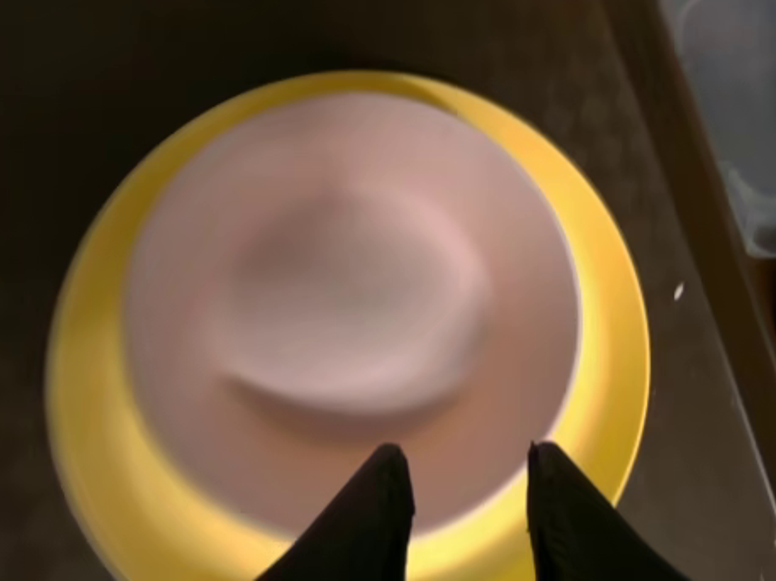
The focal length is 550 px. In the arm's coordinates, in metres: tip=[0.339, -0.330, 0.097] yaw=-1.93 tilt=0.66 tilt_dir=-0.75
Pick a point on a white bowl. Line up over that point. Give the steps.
White bowl: at (341, 312)
Going straight down, the gripper lands at: (373, 415)
Gap right in the picture ~ -0.012 m
Gap up in the picture ~ 0.035 m
Picture right, in the arm's axes = (cos(yaw), sin(yaw)) = (cos(-1.93), sin(-1.93)) = (-0.352, -0.936)
Picture up, in the arm's axes = (-sin(yaw), cos(yaw)) = (0.936, -0.352)
Move = gap right * picture right + gap up * picture up = -0.012 * (-0.352, -0.936) + 0.035 * (0.936, -0.352) = (0.037, -0.001) m
Goal = tip + move = (0.339, -0.330) + (0.037, -0.001) = (0.376, -0.331) m
Distance to move = sqrt(0.037**2 + (-0.001)**2) = 0.037 m
Lined up to begin with (within 0.02 m)? 0.037 >= 0.02, so no
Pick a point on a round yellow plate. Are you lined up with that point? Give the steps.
Round yellow plate: at (614, 370)
Going straight down, the gripper lands at: (373, 415)
Gap right in the picture ~ 0.084 m
Gap up in the picture ~ 0.017 m
Picture right, in the arm's axes = (cos(yaw), sin(yaw)) = (cos(-1.93), sin(-1.93)) = (-0.352, -0.936)
Picture up, in the arm's axes = (-sin(yaw), cos(yaw)) = (0.936, -0.352)
Move = gap right * picture right + gap up * picture up = 0.084 * (-0.352, -0.936) + 0.017 * (0.936, -0.352) = (-0.014, -0.085) m
Goal = tip + move = (0.339, -0.330) + (-0.014, -0.085) = (0.325, -0.415) m
Distance to move = sqrt((-0.014)**2 + (-0.085)**2) = 0.086 m
Lined up (within 0.02 m)? 0.086 >= 0.02, so no
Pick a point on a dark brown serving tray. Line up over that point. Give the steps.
Dark brown serving tray: at (70, 73)
Going straight down, the gripper lands at: (373, 415)
Gap right in the picture ~ -0.103 m
Gap up in the picture ~ 0.110 m
Picture right, in the arm's axes = (cos(yaw), sin(yaw)) = (cos(-1.93), sin(-1.93)) = (-0.352, -0.936)
Picture up, in the arm's axes = (-sin(yaw), cos(yaw)) = (0.936, -0.352)
Move = gap right * picture right + gap up * picture up = -0.103 * (-0.352, -0.936) + 0.110 * (0.936, -0.352) = (0.139, 0.058) m
Goal = tip + move = (0.339, -0.330) + (0.139, 0.058) = (0.478, -0.272) m
Distance to move = sqrt(0.139**2 + 0.058**2) = 0.151 m
Lined up to begin with (within 0.02 m)? 0.151 >= 0.02, so no
